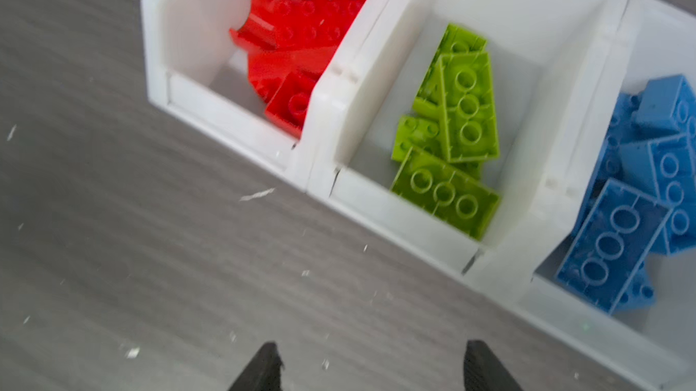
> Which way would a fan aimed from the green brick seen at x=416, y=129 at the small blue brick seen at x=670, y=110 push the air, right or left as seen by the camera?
right
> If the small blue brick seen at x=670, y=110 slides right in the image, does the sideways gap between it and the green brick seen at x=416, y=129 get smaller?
no
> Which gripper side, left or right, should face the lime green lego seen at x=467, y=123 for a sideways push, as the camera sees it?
right
